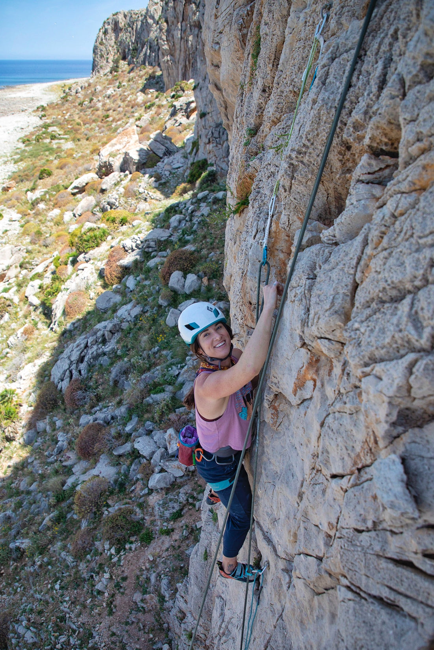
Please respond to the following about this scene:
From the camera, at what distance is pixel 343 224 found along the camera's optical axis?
226 cm

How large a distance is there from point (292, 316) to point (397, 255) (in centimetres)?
93

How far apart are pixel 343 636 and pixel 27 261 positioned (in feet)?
77.8

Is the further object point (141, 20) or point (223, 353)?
point (141, 20)

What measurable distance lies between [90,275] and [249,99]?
528 inches

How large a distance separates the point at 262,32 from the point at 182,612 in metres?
8.26

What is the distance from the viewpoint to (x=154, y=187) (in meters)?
21.6

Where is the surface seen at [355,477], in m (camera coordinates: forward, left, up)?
(2.00, -0.79, -0.88)

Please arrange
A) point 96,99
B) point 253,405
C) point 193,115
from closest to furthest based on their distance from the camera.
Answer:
1. point 253,405
2. point 193,115
3. point 96,99

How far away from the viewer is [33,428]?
40.2 feet

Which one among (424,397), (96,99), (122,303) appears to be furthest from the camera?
(96,99)

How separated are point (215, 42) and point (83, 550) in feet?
34.6

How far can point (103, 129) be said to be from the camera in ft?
128

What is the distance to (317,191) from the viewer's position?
278 cm

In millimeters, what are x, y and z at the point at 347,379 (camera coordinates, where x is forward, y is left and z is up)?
(2086, -781, -323)

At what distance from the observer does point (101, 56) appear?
55.8m

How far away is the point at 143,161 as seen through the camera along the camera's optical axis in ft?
77.4

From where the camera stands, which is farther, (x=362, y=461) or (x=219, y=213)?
(x=219, y=213)

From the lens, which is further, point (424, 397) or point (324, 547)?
point (324, 547)

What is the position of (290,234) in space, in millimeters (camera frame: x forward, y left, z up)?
(3045, -645, 791)

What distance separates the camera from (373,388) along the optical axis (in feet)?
5.88

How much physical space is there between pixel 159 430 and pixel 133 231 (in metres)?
12.2

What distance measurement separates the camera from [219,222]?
14.7 metres
